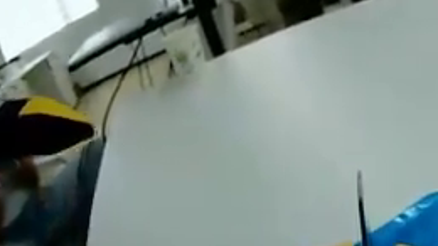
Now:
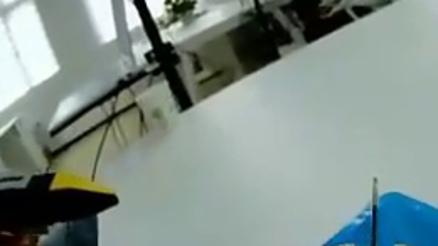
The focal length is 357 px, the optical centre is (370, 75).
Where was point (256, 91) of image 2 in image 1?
[292, 49]
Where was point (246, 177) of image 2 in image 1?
[267, 141]
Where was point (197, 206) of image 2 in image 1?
[206, 166]
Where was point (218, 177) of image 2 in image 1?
[235, 136]
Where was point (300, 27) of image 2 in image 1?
out of view
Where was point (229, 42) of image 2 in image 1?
out of view
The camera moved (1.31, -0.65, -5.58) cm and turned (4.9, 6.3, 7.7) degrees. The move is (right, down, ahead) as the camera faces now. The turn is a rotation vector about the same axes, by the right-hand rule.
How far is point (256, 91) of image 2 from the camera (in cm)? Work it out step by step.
Same point in image 1: (292, 49)
Lens distortion: small
Without the rotation = (292, 49) rotated by (-4.9, -6.3, -7.7) degrees = (249, 93)
Parallax in x = 249 - 256 = -7 px, too small to triangulate
Depth ≈ 62.6 cm
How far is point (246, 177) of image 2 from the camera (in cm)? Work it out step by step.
Same point in image 1: (267, 141)
Lens distortion: too large to triangulate
Depth ≈ 37.7 cm
